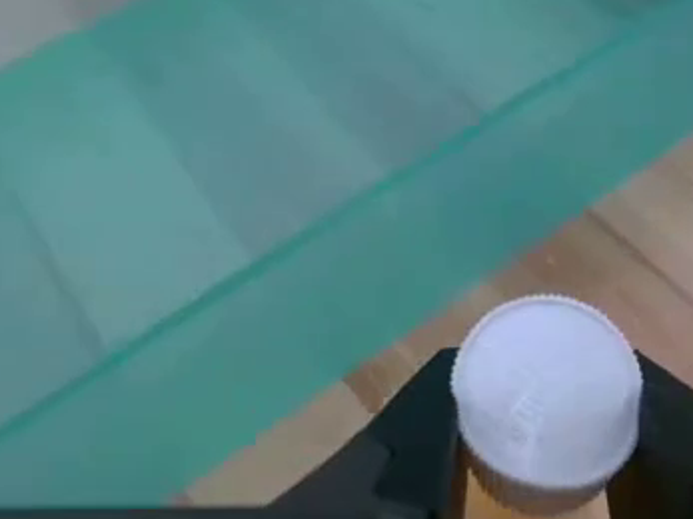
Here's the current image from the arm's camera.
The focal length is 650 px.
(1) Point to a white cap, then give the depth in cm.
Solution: column 546, row 382, 8.0 cm
